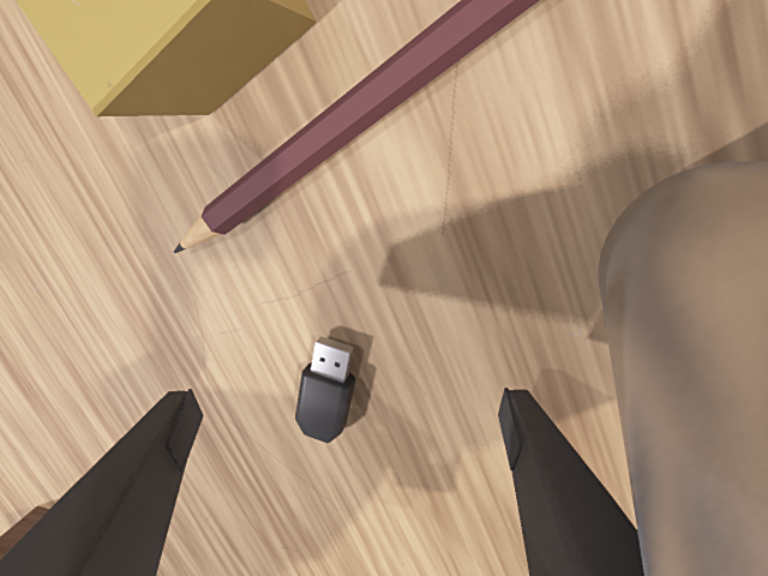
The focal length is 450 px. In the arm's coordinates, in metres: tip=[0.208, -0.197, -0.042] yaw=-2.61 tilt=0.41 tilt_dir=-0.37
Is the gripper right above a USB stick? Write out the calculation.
USB stick: pixel (325, 391)
Going straight down, the gripper lands at: (385, 337)
Offset right in the picture ≈ -0.017 m
Offset up in the picture ≈ -0.018 m
Picture right, in the arm's axes = (cos(yaw), sin(yaw)) = (cos(-2.61), sin(-2.61)) = (-0.862, -0.507)
Picture up, in the arm's axes = (-sin(yaw), cos(yaw)) = (0.507, -0.862)
Move = offset right × picture right + offset up × picture up = -0.017 × (-0.862, -0.507) + (-0.018) × (0.507, -0.862) = (0.006, 0.024) m
Goal = tip + move = (0.208, -0.197) + (0.006, 0.024) = (0.214, -0.173) m
Length of the move = √(0.006² + 0.024²) = 0.025 m
Lined up (within 0.02 m)? 0.025 ≥ 0.02, so no
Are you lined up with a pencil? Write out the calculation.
Pencil: pixel (357, 112)
Going straight down, the gripper lands at: (385, 337)
Offset right in the picture ≈ -0.004 m
Offset up in the picture ≈ 0.068 m
Picture right, in the arm's axes = (cos(yaw), sin(yaw)) = (cos(-2.61), sin(-2.61)) = (-0.862, -0.507)
Picture up, in the arm's axes = (-sin(yaw), cos(yaw)) = (0.507, -0.862)
Move = offset right × picture right + offset up × picture up = -0.004 × (-0.862, -0.507) + 0.068 × (0.507, -0.862) = (0.038, -0.057) m
Goal = tip + move = (0.208, -0.197) + (0.038, -0.057) = (0.246, -0.254) m
Length of the move = √(0.038² + (-0.057)²) = 0.069 m
Lined up (within 0.02 m)? 0.069 ≥ 0.02, so no
